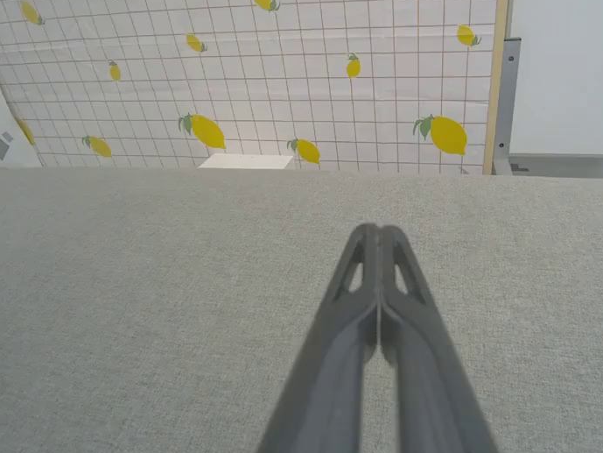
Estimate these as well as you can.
what is distance of the spot at (235, 148) to the camera
Report lengths in centimetres. A rough figure will do. -> Approximately 113 centimetres
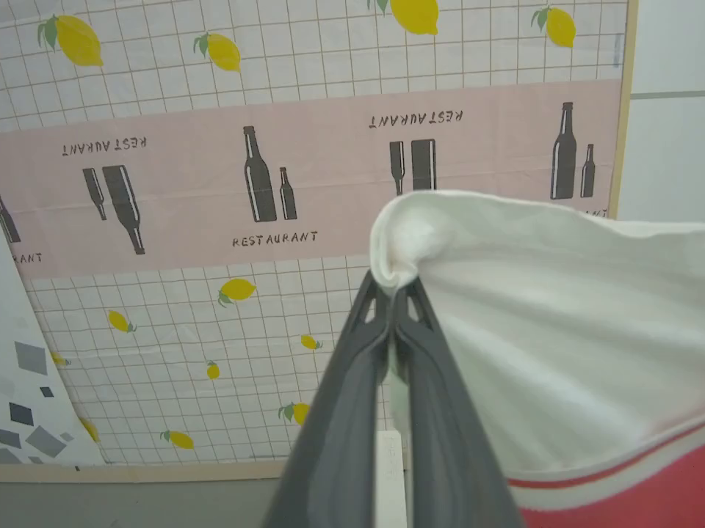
what is distance of the spot at (258, 182) to the camera
Report lengths in centimetres. A rough figure will do. -> Approximately 70 centimetres
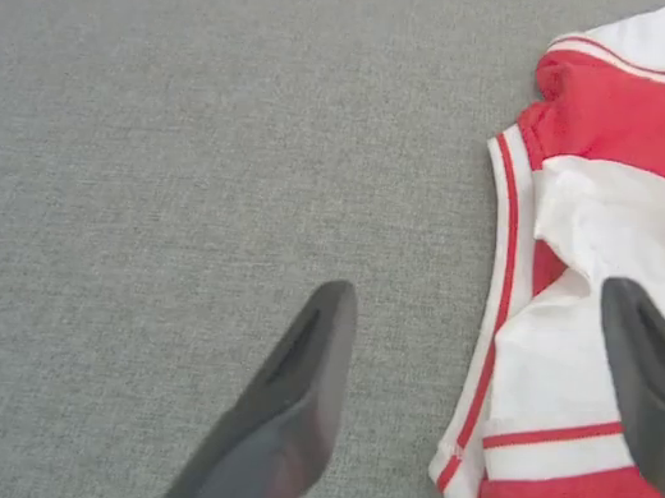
what is distance of the spot at (10, 328) to the camera
Report lengths in centimetres. A rough figure will do. -> Approximately 24 centimetres
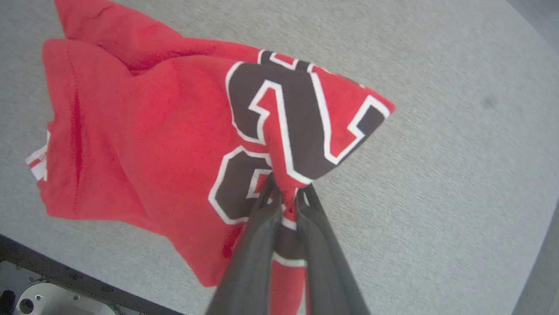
what is distance of the garment @ (175, 131) to the camera
Report lengths in centimetres. A rough figure will do. -> Approximately 12 centimetres
